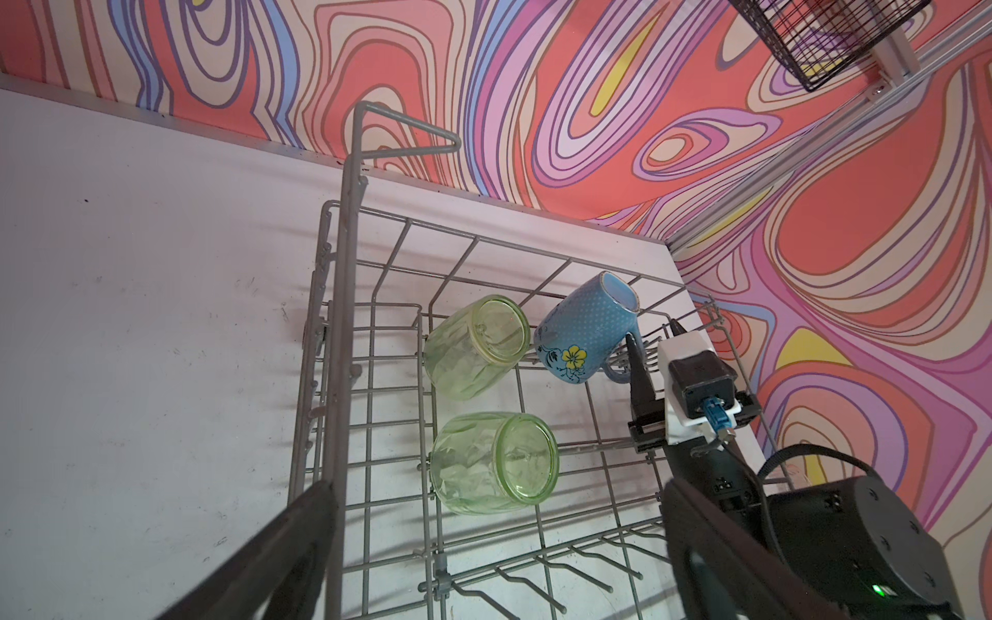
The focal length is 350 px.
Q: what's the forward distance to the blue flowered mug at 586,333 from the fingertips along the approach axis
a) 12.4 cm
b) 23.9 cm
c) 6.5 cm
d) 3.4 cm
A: b)
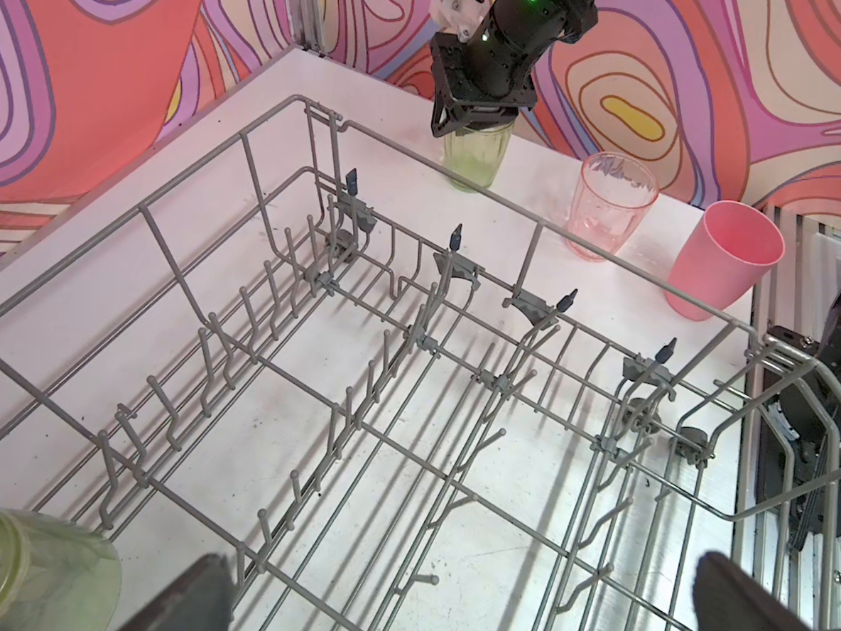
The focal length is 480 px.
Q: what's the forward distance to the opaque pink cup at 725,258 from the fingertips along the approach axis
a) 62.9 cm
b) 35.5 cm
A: b)
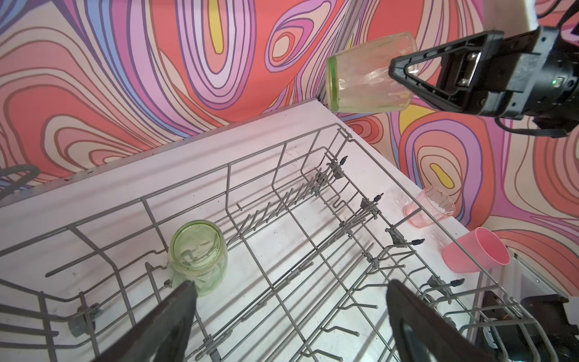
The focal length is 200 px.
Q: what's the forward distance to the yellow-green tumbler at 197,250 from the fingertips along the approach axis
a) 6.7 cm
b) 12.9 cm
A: b)
